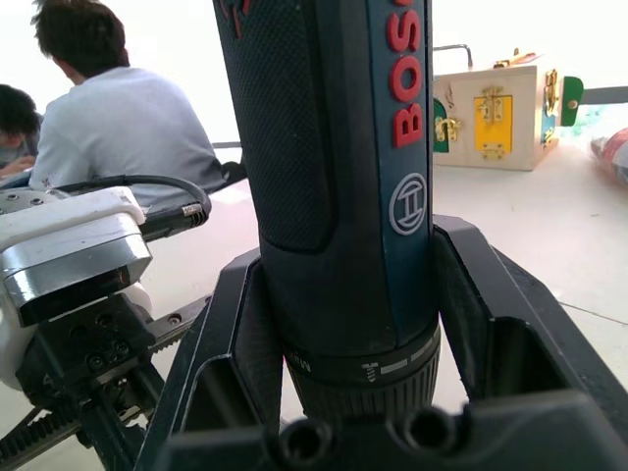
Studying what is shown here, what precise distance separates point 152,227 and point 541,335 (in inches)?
5.37

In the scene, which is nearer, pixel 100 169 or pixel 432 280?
pixel 432 280

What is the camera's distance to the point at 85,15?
34.52 inches

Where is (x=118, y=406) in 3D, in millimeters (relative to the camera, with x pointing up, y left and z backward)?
(-62, 70, -135)

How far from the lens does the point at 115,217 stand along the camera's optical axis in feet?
0.397

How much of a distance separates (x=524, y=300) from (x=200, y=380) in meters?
0.053

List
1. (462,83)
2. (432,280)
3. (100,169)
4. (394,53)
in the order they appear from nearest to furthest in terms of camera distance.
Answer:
(394,53) < (432,280) < (462,83) < (100,169)

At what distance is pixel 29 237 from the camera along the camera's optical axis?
0.359 feet

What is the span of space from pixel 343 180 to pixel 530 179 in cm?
51.4

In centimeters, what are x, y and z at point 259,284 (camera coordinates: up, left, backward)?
(-1.1, 1.2, -8.2)

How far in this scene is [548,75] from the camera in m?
0.478

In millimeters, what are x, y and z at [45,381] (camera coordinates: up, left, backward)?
(-53, 96, -134)

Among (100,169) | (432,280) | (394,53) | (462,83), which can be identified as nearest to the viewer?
(394,53)

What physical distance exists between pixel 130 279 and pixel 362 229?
95 mm

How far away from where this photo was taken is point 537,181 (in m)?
0.489

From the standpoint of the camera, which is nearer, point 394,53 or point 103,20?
point 394,53

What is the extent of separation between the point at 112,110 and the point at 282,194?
0.964 metres

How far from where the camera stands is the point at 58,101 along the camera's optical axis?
85.2 centimetres

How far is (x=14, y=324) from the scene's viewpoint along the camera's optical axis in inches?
4.53

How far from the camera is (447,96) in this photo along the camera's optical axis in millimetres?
519

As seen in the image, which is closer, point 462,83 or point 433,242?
point 433,242

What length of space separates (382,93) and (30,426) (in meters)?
0.183

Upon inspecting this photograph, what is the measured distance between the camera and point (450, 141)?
543mm
